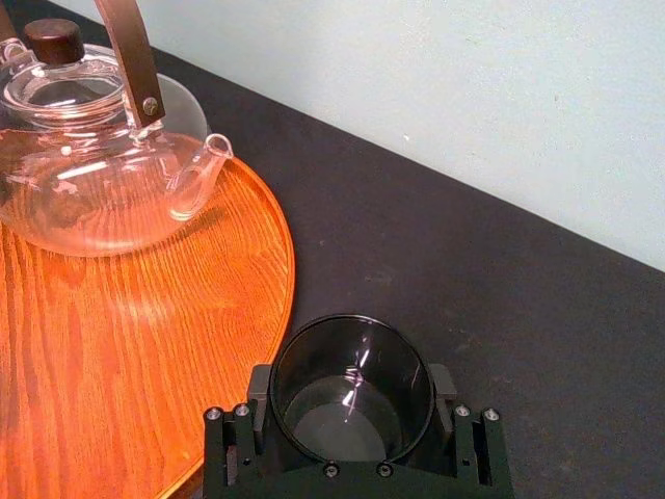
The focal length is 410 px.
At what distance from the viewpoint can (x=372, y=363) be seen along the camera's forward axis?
0.642ft

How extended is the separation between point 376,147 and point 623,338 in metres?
0.247

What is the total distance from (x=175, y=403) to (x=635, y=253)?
33.6 cm

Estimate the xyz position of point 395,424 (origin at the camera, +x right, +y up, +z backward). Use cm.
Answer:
(2.8, -7.8, -18.9)

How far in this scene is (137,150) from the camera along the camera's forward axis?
229 mm

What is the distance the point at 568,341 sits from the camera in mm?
251

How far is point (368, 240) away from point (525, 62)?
16.2cm

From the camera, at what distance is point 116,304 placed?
24.7cm

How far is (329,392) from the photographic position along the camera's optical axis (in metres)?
0.201

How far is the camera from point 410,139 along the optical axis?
14.51 inches

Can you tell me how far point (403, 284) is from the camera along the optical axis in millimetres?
274

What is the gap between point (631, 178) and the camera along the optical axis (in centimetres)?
28.1

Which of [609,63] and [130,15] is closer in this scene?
[130,15]

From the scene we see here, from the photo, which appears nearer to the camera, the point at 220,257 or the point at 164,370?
the point at 164,370

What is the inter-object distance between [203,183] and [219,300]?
0.072 m

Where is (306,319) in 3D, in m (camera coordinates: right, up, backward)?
(-0.018, -0.039, -0.250)

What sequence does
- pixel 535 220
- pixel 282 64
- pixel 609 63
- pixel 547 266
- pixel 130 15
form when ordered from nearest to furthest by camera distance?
1. pixel 130 15
2. pixel 609 63
3. pixel 547 266
4. pixel 535 220
5. pixel 282 64
